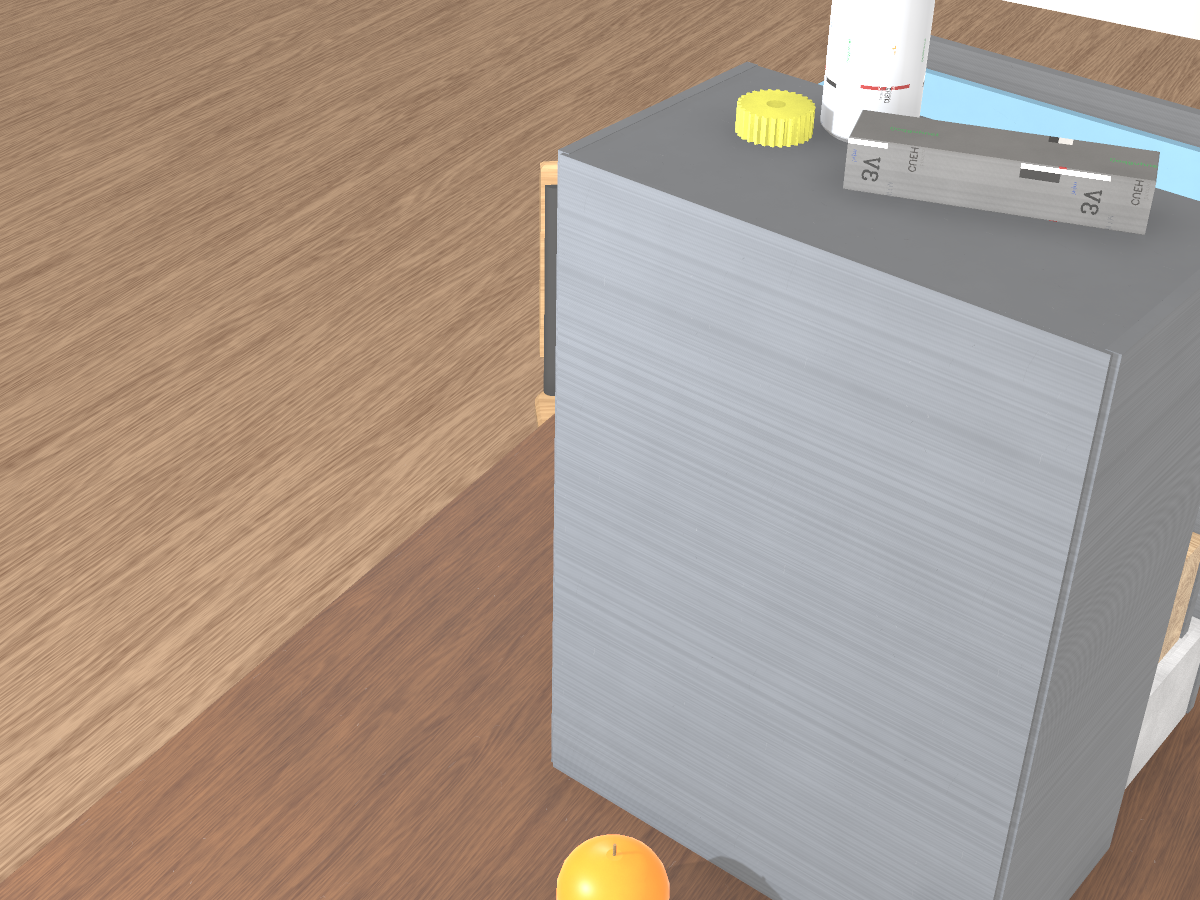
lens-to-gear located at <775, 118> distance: 1.145 m
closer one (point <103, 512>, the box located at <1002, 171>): the box located at <1002, 171>
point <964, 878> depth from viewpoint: 1.180 m
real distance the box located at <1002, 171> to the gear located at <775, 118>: 0.161 m
